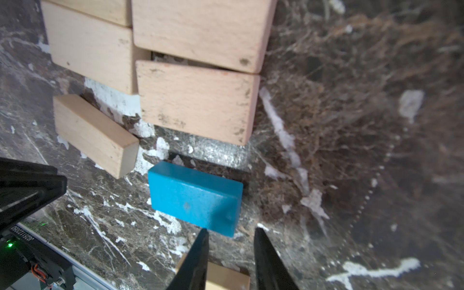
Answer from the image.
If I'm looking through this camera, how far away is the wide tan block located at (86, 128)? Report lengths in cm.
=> Depth: 11.0 cm.
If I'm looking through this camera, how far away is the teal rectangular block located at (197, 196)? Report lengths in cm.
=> Depth: 9.7 cm.
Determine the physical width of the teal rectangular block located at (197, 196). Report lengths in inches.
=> The teal rectangular block located at (197, 196): about 1.3 in.
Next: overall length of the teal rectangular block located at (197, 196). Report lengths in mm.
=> Roughly 61 mm at its longest.
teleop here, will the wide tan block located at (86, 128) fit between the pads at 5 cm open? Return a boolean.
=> True
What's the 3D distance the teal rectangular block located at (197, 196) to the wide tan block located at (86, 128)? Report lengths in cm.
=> My estimate is 8.8 cm.
